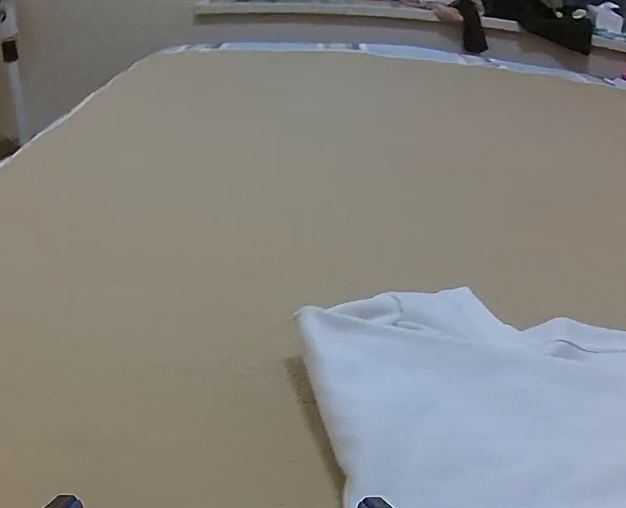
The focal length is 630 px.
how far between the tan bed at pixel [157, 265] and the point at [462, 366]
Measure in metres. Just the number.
0.250
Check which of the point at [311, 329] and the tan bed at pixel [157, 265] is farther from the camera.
tan bed at pixel [157, 265]
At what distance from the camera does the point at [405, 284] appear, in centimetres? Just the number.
48.1
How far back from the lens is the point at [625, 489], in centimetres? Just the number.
29.2
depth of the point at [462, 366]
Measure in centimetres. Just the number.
36.9
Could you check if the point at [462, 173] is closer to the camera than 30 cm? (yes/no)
No.
